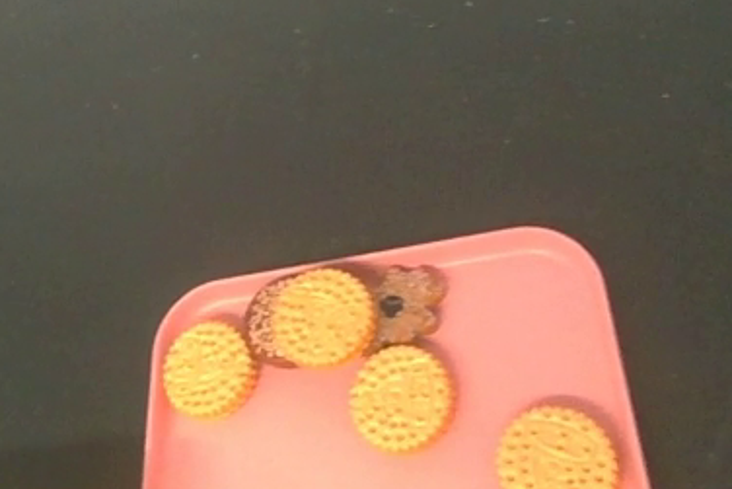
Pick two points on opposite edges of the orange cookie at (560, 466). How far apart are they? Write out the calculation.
True size ≈ 4.5 cm
Edges: (499, 455), (618, 478)
Apparent size = √((618 - 499)² + (478 - 455)²) = 121 px
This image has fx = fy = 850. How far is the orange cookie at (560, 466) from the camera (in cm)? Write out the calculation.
Depth = focal length · true size / apparent size = 850 · 4.5 / 121 = 31.6 cm
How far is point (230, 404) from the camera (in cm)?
39.6
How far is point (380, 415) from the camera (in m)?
0.367
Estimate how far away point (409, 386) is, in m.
0.369
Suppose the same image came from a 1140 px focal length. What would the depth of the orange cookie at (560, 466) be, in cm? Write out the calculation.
Depth = focal length · true size / apparent size = 1140 · 4.5 / 121 = 42.4 cm
